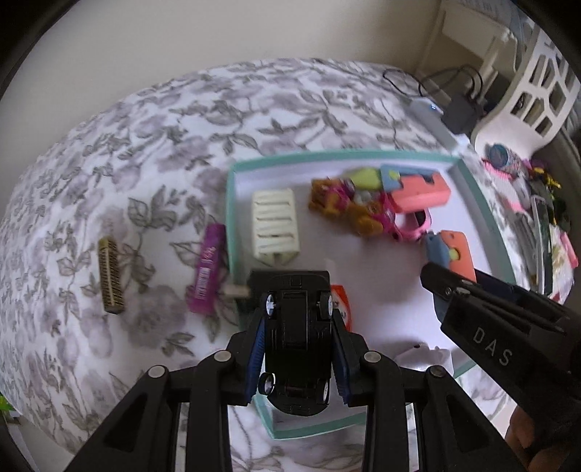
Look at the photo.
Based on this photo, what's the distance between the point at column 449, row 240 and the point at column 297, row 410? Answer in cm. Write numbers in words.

Fifteen centimetres.

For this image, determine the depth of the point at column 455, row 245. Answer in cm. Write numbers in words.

Thirteen centimetres.

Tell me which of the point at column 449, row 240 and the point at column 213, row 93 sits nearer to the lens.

The point at column 449, row 240.

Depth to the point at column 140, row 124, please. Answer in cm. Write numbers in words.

Twenty-six centimetres.

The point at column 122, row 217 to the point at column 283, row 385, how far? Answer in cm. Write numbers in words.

Twenty-four centimetres.

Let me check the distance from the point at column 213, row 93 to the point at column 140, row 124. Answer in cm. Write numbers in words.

Thirteen centimetres.

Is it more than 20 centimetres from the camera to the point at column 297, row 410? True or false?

False.

